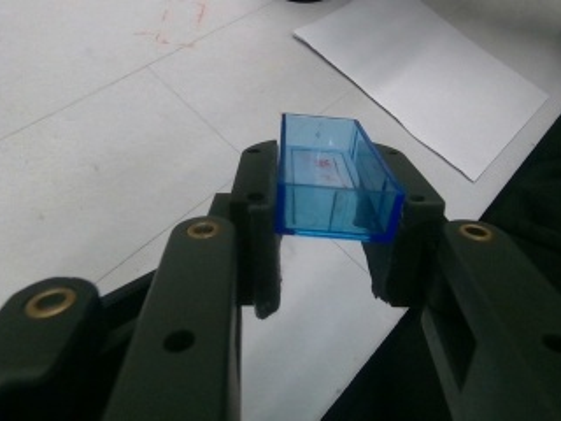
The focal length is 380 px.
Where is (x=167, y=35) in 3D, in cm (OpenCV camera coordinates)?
(-7.1, -11.0, 24.1)

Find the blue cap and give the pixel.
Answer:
(333, 179)

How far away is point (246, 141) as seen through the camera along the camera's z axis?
213 mm

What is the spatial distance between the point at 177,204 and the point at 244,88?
8.6 cm

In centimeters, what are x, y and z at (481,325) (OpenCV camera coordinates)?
(3.3, 1.9, 6.1)

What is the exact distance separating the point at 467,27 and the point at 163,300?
0.319m

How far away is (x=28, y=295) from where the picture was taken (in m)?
0.063

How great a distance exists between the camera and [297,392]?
158 mm

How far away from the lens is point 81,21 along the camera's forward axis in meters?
0.237

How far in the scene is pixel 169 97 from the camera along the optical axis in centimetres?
21.9

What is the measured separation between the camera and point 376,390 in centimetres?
16.4

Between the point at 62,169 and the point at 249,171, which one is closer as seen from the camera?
the point at 249,171

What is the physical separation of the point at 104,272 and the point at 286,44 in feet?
0.590

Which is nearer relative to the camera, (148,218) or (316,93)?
(148,218)

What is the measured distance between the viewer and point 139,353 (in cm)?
5.2

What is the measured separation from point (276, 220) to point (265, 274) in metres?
0.013

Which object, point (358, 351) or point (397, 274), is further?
point (358, 351)

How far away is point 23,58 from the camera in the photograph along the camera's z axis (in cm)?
21.8
